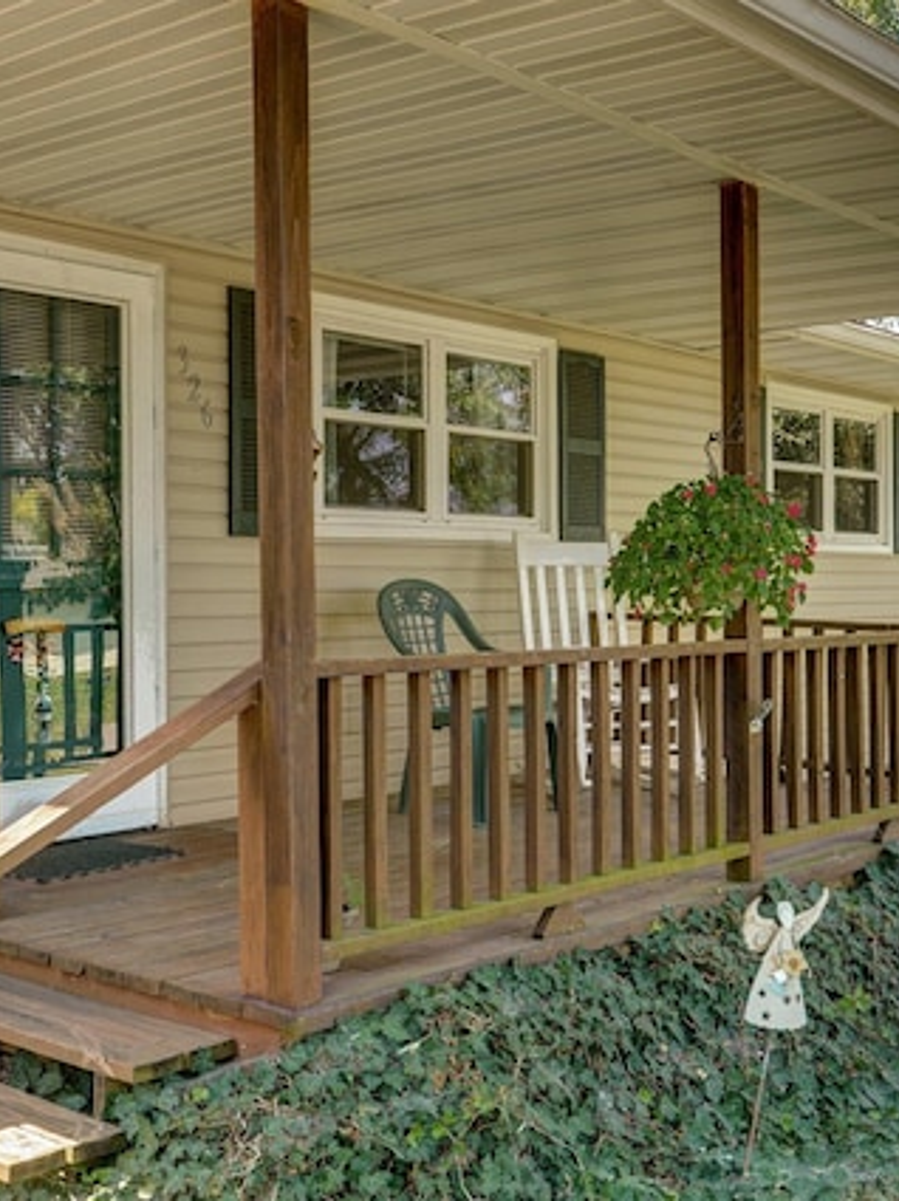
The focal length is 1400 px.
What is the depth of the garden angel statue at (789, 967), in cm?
331.6
